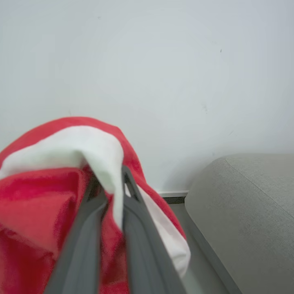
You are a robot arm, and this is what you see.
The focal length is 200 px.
**Question:** How much is the distance from the surface at [285, 256] to the surface at [222, 197]? (Unit: cm) Number only.
**Answer:** 18.8

**Question:** Where along the depth axis is the surface at [278, 214], counting from the camera? (Unit: cm) Number only.
**Answer:** 48.7

**Question:** How far away from the viewer does the surface at [278, 98] sit? (Unit: cm) Number only.
**Answer:** 80.9

**Question:** If you measured from the camera, would the surface at [47, 33] or the surface at [222, 197] be closer?
**Answer:** surface at [47, 33]

**Question:** Report the depth value at the surface at [285, 256]. (Unit: cm) Number only.
**Answer:** 44.4

**Question:** Which is closer to where the photo was taken from, the surface at [277, 56] or the surface at [260, 195]?
**Answer:** surface at [260, 195]

**Question:** How far are the surface at [277, 56] and the surface at [278, 98] from each other? (Unit: cm) Number only.
**Answer:** 16.1

**Question:** Give me the direct distance from the surface at [278, 214] to the surface at [47, 33]. (Unit: cm) Number only.
**Answer:** 66.0

